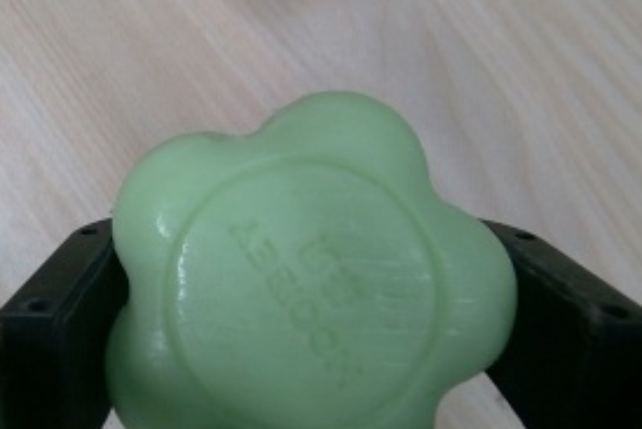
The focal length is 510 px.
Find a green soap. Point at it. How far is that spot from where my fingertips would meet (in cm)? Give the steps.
Where the fingertips would meet: at (287, 240), depth: about 11.2 cm
Green soap: at (319, 308), depth: about 6.9 cm
Ahead = object depth - fingertip depth = 6.9 - 11.2 = -4.3 cm
Right of the fingertips: about 0.1 cm
Down from the fingertips: about 0.7 cm
Distance = sqrt(ahead^2 + right^2 + down^2) = sqrt((-4.3)^2 + 0.1^2 + 0.7^2) = 4.4 cm
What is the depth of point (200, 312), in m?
0.07
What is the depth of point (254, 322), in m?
0.07
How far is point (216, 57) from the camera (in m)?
0.16
